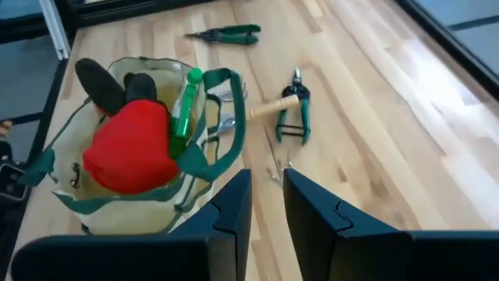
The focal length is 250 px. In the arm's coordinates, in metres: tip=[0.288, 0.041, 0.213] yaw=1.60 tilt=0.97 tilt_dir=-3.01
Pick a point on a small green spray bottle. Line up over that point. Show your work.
Small green spray bottle: at (185, 113)
Going straight down, the gripper lands at: (285, 263)
Gap right in the picture: about -0.089 m
Gap up in the picture: about 0.125 m
Picture right, in the arm's axes = (cos(yaw), sin(yaw)) = (cos(1.60), sin(1.60)) = (-0.029, 1.000)
Picture up, in the arm's axes = (-sin(yaw), cos(yaw)) = (-1.000, -0.029)
Move = gap right * picture right + gap up * picture up = -0.089 * (-0.029, 1.000) + 0.125 * (-1.000, -0.029) = (-0.122, -0.093) m
New position = tip + move = (0.288, 0.041) + (-0.122, -0.093) = (0.166, -0.052) m
Distance to move = sqrt((-0.122)^2 + (-0.093)^2) = 0.153 m
Already lined up (within 0.02 m)? 0.153 >= 0.02, so no
